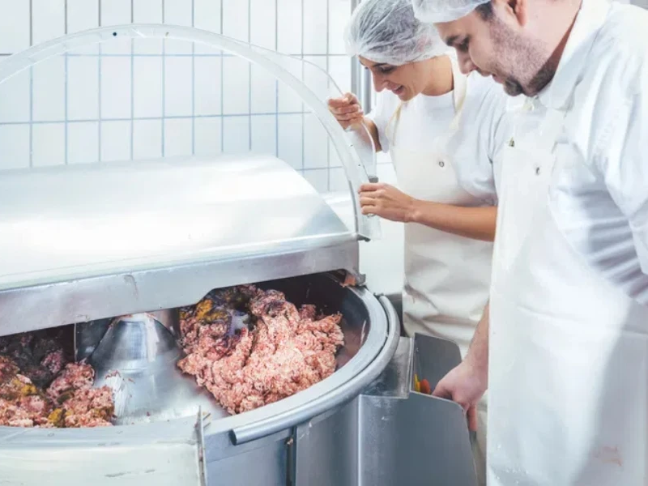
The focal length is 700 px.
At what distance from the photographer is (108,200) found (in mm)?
1350

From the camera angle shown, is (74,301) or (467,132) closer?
(74,301)

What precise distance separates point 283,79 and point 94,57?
2.98 feet

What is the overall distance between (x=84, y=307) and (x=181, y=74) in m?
1.26

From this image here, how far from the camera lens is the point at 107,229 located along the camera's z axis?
126 centimetres

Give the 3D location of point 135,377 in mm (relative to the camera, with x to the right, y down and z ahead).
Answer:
(-371, 264, 1368)

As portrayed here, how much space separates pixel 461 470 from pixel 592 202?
55 cm

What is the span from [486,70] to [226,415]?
74 centimetres

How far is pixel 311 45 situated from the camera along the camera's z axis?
247cm

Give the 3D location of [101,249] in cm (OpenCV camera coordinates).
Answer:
(-39, 1, 122)

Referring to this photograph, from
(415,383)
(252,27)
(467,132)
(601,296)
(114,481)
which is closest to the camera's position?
(114,481)

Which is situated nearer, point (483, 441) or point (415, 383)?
point (415, 383)

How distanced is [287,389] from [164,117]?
1271 mm

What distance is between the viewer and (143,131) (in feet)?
7.25

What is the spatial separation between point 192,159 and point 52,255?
0.53 metres

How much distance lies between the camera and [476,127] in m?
1.70

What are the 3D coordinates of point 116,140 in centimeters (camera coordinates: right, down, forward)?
(-65, -32, 217)

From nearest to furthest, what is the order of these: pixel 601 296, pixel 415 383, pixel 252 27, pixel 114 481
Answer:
pixel 114 481
pixel 601 296
pixel 415 383
pixel 252 27

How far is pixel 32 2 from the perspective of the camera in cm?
199

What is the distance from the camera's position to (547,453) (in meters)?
1.14

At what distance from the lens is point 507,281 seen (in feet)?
3.87

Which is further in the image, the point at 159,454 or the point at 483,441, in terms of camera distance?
the point at 483,441

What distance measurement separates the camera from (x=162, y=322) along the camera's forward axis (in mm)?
1457
